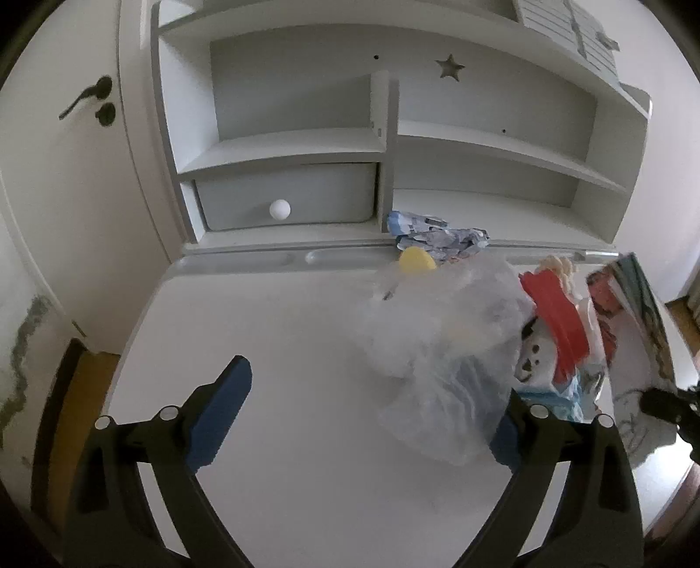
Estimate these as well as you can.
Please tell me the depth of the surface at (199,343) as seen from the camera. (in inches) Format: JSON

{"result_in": 8.1}

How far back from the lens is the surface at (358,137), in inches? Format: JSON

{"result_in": 12.1}

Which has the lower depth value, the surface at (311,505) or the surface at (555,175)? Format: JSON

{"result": "surface at (311,505)"}

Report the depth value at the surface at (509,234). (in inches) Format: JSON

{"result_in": 13.5}

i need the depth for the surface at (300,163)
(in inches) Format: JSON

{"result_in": 10.5}

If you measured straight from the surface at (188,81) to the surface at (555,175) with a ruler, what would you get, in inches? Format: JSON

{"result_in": 26.3}

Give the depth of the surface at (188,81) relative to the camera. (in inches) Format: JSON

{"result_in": 8.8}

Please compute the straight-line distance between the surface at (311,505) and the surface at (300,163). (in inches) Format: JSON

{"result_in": 11.9}

